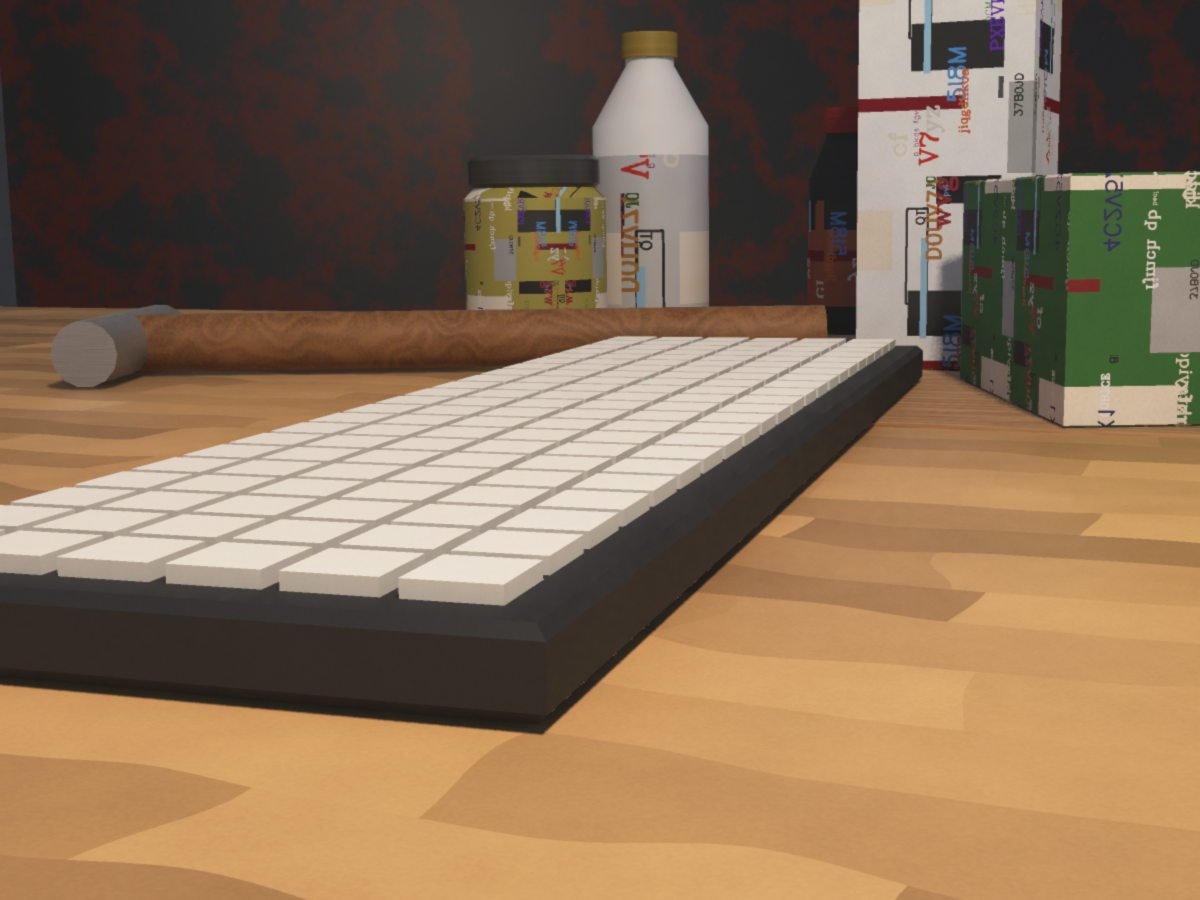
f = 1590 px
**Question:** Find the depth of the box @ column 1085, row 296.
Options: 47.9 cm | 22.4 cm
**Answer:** 47.9 cm

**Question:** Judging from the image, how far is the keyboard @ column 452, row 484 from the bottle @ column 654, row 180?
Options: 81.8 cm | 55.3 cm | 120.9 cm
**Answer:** 55.3 cm

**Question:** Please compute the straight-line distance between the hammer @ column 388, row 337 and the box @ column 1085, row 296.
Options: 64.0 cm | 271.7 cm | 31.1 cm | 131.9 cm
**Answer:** 31.1 cm

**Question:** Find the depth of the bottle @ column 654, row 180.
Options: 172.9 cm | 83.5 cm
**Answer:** 83.5 cm

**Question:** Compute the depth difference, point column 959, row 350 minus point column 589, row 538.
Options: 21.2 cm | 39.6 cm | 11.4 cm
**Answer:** 39.6 cm

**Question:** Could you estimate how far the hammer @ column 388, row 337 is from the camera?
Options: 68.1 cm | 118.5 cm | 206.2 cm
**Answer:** 68.1 cm

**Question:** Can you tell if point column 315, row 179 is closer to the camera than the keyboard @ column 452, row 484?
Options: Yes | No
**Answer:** No

